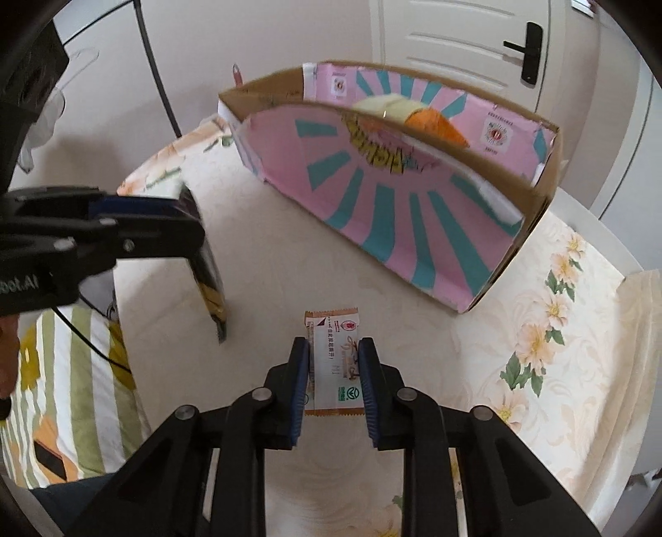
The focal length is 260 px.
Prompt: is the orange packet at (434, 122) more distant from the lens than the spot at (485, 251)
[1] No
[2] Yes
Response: [2] Yes

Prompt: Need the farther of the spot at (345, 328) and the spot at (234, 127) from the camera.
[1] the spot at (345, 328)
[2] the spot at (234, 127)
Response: [2] the spot at (234, 127)

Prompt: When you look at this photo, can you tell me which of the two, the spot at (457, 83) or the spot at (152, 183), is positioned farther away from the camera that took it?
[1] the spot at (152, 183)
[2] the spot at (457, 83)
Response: [1] the spot at (152, 183)

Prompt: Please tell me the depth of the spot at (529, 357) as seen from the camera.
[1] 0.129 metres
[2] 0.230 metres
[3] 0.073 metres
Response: [1] 0.129 metres

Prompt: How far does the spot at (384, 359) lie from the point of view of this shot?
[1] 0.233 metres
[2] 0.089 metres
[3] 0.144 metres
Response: [3] 0.144 metres

